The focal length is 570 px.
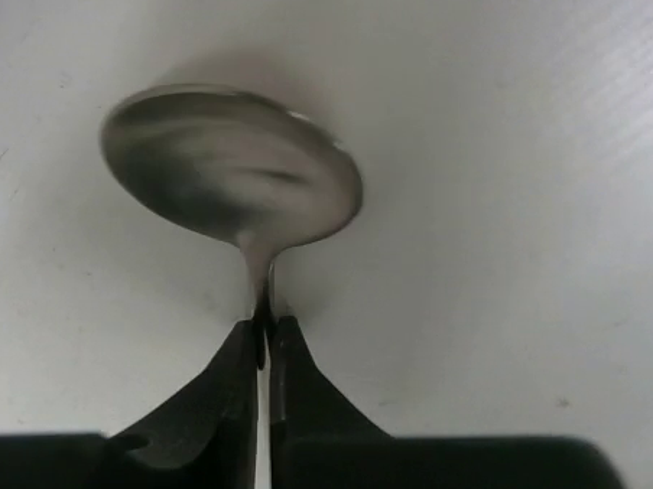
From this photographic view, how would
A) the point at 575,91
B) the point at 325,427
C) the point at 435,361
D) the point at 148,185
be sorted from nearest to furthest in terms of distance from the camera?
the point at 325,427 < the point at 575,91 < the point at 148,185 < the point at 435,361

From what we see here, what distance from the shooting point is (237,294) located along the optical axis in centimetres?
14.7

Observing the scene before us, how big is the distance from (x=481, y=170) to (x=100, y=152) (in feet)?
0.270

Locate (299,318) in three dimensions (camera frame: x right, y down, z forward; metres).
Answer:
(-0.007, 0.019, 0.149)

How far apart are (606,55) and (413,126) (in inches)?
1.35

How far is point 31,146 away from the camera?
12.6 centimetres

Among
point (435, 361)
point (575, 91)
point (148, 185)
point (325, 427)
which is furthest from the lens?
point (435, 361)

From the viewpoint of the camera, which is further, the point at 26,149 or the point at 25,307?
the point at 25,307

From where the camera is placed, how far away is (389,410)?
16.8 cm

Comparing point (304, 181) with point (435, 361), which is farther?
point (435, 361)

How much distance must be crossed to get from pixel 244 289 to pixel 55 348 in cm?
7.2

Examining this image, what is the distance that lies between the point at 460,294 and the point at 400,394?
4.2cm

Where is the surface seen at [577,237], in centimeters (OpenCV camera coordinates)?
(5.2, -0.1, 12.3)

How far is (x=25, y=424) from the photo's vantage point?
205mm

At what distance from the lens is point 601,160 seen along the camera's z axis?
0.367 ft

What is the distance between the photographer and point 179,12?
10.4 centimetres

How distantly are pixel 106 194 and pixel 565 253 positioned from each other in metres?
0.105

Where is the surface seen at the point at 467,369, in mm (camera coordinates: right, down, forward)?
(37, 33, 153)

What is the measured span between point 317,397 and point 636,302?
83mm

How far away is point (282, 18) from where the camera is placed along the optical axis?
103mm

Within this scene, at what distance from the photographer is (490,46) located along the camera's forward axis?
10.2cm

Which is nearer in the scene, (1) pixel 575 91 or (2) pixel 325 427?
(2) pixel 325 427

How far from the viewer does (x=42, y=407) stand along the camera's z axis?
0.195 metres
